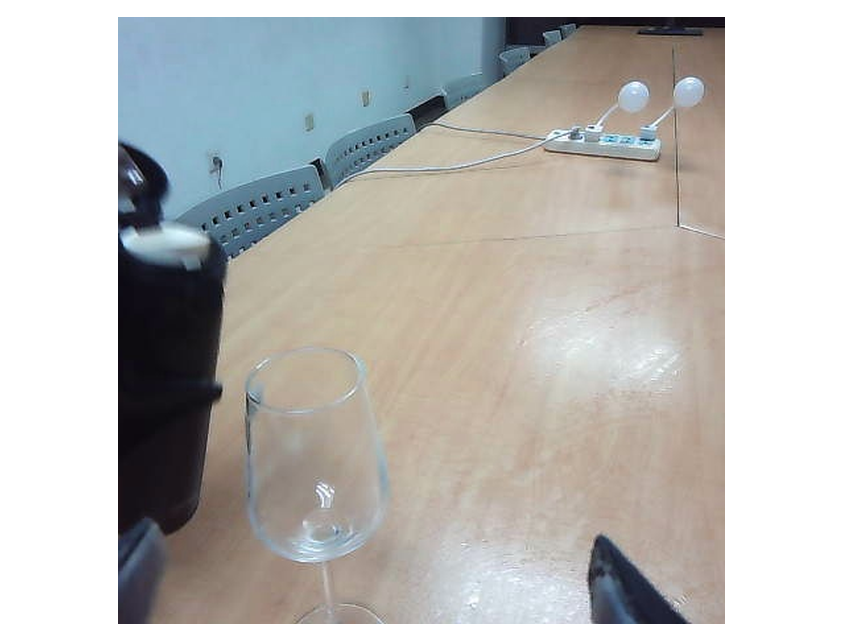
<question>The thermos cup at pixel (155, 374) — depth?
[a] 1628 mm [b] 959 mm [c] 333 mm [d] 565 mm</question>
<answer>[c]</answer>
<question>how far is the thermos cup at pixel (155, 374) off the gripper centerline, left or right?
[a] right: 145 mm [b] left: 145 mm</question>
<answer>[b]</answer>
